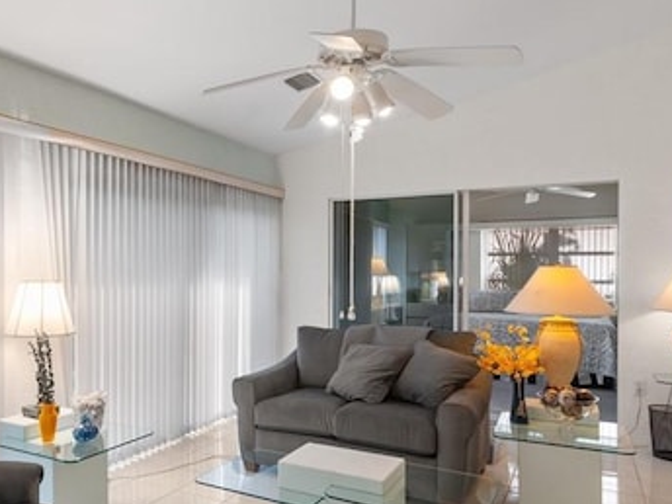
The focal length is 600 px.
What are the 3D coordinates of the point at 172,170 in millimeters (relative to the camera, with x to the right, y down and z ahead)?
(-1254, -615, 4495)

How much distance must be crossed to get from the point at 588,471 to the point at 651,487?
0.97m

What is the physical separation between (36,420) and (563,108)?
458 cm

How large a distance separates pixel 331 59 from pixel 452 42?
2016mm

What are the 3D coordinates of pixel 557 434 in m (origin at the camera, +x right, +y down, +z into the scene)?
(1.15, 0.98, 3.40)

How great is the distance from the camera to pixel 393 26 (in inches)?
152

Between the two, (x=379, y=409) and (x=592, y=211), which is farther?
(x=592, y=211)

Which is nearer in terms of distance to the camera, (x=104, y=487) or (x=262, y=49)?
(x=104, y=487)

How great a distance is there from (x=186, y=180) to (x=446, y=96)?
2322mm

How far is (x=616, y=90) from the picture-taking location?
5.17 m

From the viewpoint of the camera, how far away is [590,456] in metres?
3.34

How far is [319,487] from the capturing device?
262 cm

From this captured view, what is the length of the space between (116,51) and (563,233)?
3.90m

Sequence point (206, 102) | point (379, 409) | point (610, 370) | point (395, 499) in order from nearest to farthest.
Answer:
point (395, 499)
point (379, 409)
point (206, 102)
point (610, 370)

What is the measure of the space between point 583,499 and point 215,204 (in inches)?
133

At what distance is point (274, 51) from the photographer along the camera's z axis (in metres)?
3.81

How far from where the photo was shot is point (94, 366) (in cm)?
370

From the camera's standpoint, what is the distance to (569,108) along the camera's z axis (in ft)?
17.4

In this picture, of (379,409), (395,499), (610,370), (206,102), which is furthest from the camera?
(610,370)

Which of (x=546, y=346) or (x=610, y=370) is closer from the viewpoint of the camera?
(x=546, y=346)

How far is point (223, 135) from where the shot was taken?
5.24m

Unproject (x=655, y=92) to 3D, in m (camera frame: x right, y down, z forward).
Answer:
(2.29, -1.15, 5.07)

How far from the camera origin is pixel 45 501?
271 centimetres
